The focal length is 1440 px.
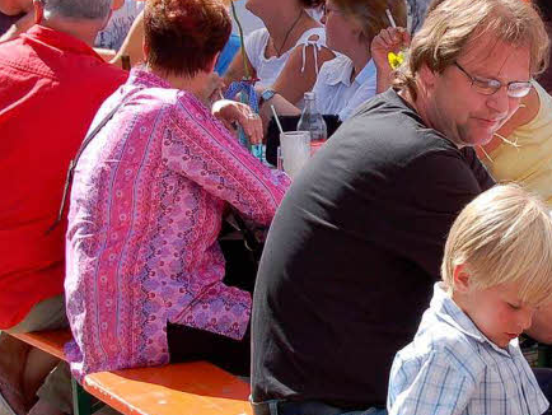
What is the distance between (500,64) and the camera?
2965 millimetres

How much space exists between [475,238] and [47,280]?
2341 mm

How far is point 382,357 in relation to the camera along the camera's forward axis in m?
2.99

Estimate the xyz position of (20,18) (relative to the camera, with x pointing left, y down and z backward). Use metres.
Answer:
(1.41, -1.05, -8.14)

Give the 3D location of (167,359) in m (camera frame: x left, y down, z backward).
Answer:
(0.30, 0.42, -4.07)

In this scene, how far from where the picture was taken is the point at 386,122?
2933mm

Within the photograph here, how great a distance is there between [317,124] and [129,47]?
103 centimetres

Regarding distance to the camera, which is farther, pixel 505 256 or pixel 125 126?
pixel 125 126

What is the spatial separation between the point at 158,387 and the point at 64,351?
20.7 inches

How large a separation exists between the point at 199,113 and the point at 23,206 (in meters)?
0.89

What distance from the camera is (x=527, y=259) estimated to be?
8.08ft

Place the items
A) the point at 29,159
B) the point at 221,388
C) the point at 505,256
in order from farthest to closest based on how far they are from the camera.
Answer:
the point at 29,159
the point at 221,388
the point at 505,256

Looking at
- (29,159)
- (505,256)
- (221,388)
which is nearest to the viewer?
(505,256)

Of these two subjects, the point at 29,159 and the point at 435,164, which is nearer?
the point at 435,164

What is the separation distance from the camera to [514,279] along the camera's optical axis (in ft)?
8.09

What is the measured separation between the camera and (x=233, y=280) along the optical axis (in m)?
4.37

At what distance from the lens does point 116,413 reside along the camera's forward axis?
4.72m

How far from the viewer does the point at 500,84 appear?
2980 millimetres

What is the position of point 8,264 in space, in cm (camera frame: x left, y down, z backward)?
(82, 17, -452)

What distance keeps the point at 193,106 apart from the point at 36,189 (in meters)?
0.85

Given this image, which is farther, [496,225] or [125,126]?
[125,126]

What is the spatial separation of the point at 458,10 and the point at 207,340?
1448mm

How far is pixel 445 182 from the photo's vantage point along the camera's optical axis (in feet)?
9.32
